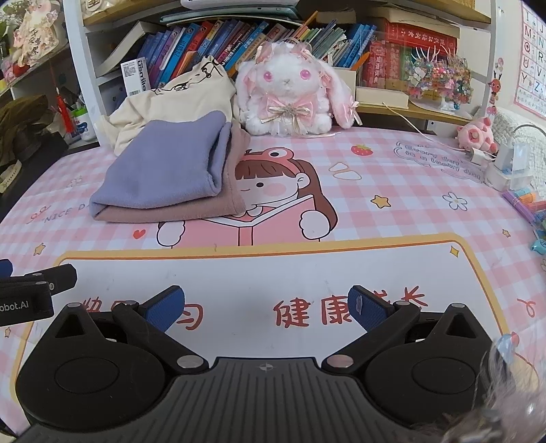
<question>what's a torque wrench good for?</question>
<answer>it lets you tighten a bolt or nut to a set tightness without overdoing it.</answer>
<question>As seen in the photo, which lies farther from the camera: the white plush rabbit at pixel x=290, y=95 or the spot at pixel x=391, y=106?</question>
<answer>The spot at pixel x=391, y=106, by depth.</answer>
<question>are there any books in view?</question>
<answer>yes, there are rows of books on the shelves at the back.</answer>
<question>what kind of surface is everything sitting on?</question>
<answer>it's a table or desk with a pink checked cover that has cartoon drawings on it.</answer>
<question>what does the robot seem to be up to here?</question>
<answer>it looks like it's folding or stacking clothes on the table.</answer>
